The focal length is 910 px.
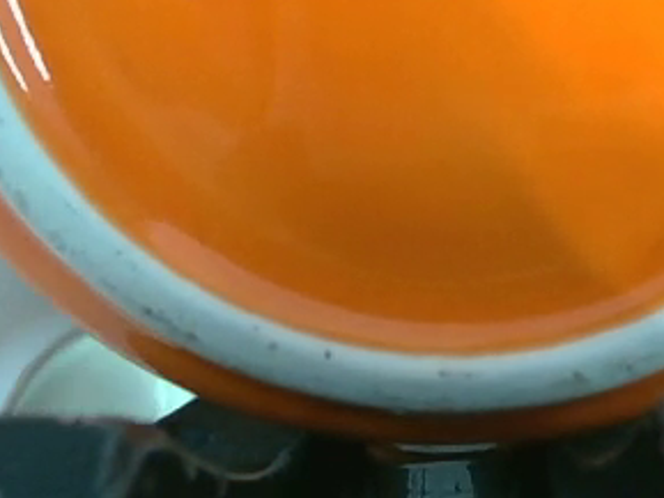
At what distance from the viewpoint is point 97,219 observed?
0.232 ft

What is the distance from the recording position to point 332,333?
0.07m

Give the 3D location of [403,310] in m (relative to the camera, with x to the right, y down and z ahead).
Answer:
(0.006, 0.005, 0.074)

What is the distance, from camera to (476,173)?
2.79 inches

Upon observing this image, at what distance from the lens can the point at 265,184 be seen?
0.07 metres

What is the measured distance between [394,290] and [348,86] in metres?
0.02

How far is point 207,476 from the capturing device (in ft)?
0.11

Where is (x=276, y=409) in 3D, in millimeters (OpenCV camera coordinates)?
(-4, 13, 75)

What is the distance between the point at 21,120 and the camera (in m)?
0.07

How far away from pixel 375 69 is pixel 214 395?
29mm

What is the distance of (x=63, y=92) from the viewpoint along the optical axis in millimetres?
72

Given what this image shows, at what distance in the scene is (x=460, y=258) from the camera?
0.240ft

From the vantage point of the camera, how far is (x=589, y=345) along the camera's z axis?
69 millimetres

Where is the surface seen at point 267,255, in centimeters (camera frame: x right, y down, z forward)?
(-0.5, 0.0, 7.4)

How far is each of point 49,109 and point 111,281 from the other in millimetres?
14
